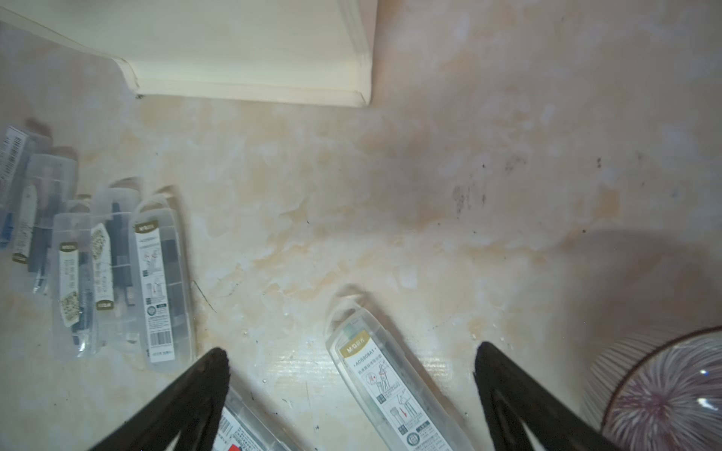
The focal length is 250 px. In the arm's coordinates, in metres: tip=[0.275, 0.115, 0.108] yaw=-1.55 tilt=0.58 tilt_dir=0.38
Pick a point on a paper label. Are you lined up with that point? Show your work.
Paper label: at (404, 414)
Where the gripper would land: (383, 299)
Gap right in the picture ≈ 0.016 m
Gap up in the picture ≈ -0.065 m
Picture right, in the arm's axes = (cos(yaw), sin(yaw)) = (cos(-1.55), sin(-1.55)) = (0.021, -1.000)
Picture up, in the arm's axes = (-sin(yaw), cos(yaw)) = (1.000, 0.021)
Move = gap right × picture right + gap up × picture up = 0.016 × (0.021, -1.000) + (-0.065) × (1.000, 0.021) = (-0.065, -0.017) m
Goal = tip + move = (0.275, 0.115) + (-0.065, -0.017) = (0.210, 0.098) m
Length of the move = √((-0.065)² + (-0.017)²) = 0.067 m
Lined up (within 0.02 m)? 0.067 ≥ 0.02, so no
